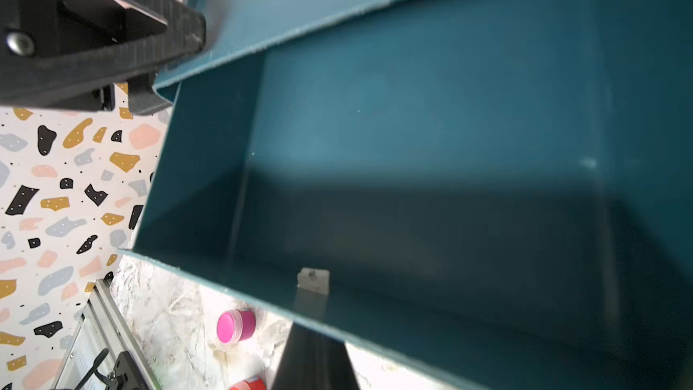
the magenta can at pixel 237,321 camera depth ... 315 mm
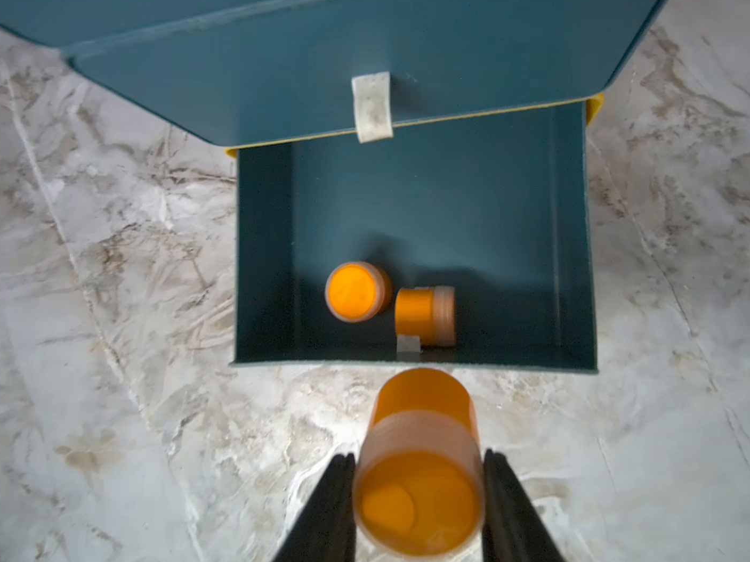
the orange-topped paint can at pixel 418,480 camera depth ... 77 mm
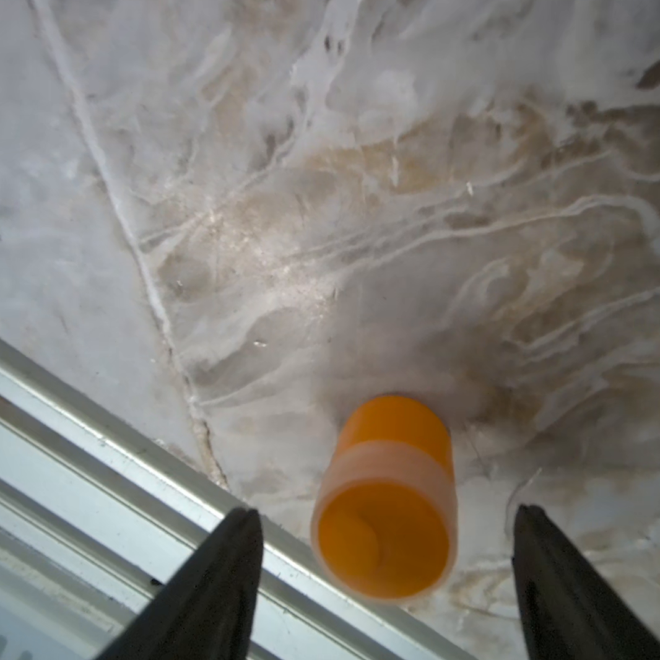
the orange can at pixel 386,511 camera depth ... 90 mm
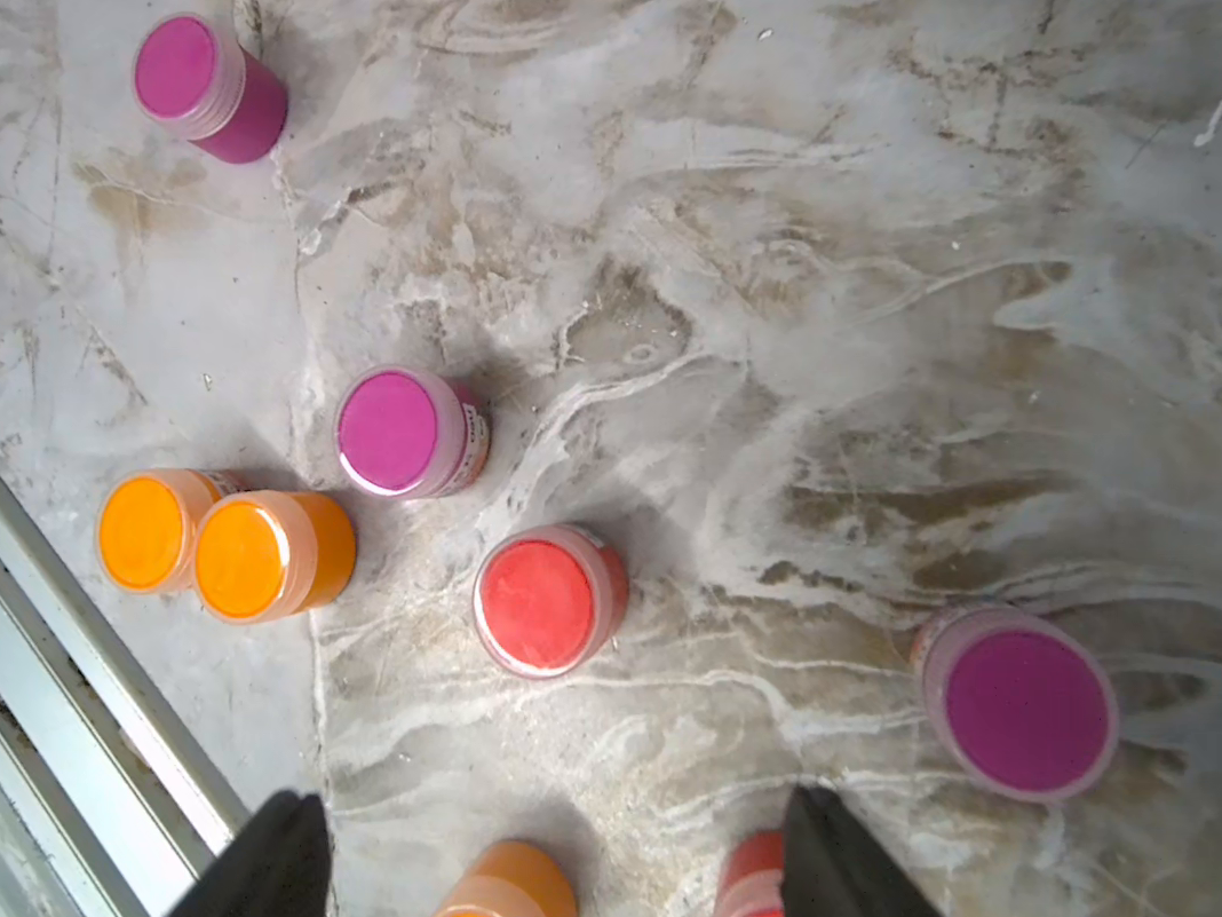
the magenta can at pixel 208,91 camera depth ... 229 mm
